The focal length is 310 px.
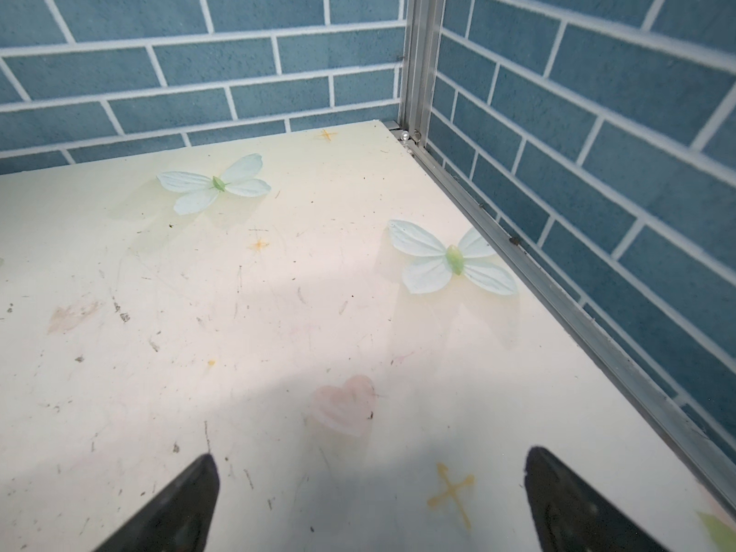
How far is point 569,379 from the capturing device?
189mm

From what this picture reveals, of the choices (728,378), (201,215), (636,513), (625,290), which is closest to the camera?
(636,513)

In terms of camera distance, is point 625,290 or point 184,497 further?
point 625,290

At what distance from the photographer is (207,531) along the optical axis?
84 millimetres

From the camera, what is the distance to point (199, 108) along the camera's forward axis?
375mm

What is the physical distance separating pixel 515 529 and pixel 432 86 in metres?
0.454

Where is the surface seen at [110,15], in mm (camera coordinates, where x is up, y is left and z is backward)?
(230, 244, -302)

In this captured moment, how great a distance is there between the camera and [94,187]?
0.310 metres

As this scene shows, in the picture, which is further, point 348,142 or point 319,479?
point 348,142

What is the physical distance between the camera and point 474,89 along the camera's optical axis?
356 mm

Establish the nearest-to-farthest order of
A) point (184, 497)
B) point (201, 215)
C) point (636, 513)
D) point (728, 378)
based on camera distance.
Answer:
1. point (184, 497)
2. point (636, 513)
3. point (728, 378)
4. point (201, 215)

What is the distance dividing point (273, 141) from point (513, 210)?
0.289 meters

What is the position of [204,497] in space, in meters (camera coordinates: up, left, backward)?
(-0.057, 0.045, -0.083)

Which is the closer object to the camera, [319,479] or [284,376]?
[319,479]

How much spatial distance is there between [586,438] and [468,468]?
0.228 ft

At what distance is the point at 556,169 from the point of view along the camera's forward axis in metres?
0.280

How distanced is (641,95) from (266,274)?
28.0 centimetres

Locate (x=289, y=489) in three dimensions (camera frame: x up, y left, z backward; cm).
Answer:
(-9.7, 3.8, -14.7)

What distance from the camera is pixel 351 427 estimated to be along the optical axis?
6.57 inches

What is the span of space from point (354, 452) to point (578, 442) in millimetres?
121

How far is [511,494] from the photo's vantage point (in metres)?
0.148

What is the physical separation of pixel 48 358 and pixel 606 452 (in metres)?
0.328

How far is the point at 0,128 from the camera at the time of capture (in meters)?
0.323
